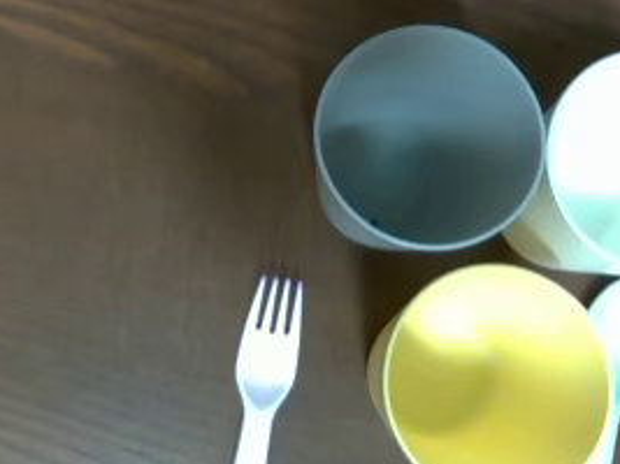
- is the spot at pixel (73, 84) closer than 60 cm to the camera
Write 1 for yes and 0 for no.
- 1
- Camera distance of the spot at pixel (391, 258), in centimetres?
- The spot at pixel (391, 258) sits about 33.7 cm away.
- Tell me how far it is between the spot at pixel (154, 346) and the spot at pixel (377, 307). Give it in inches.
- Best guess: 3.9 in.
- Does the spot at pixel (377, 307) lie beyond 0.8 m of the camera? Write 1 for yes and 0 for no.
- 0
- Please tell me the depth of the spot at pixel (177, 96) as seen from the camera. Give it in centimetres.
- The camera is 33.8 cm from the spot at pixel (177, 96).
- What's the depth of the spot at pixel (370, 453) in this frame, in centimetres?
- I'd estimate 32.4 cm.
